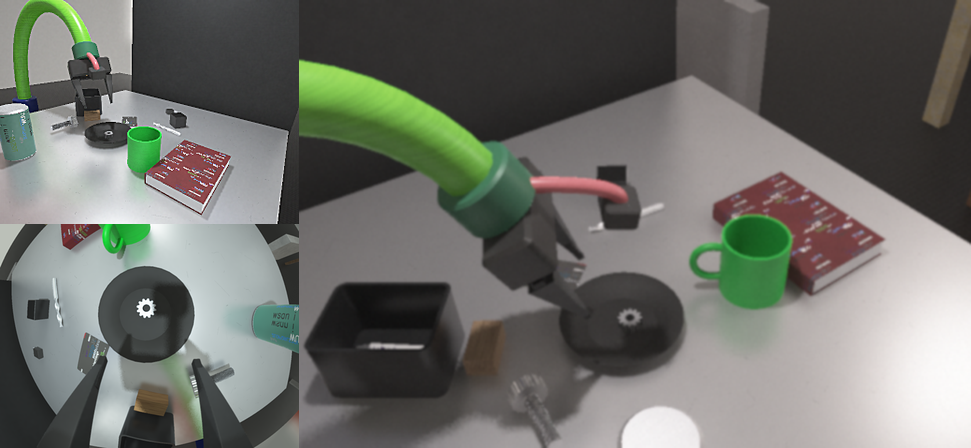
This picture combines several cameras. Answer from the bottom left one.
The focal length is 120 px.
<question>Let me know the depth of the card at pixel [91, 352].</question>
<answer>0.197 metres</answer>
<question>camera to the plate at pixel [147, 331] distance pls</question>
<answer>0.176 metres</answer>
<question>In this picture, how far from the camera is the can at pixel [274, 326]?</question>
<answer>0.100 metres</answer>
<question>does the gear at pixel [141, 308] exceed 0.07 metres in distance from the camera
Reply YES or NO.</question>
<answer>YES</answer>
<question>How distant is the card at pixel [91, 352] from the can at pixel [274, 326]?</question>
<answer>0.303 metres</answer>
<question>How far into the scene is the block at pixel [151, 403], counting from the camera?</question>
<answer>0.174 metres</answer>
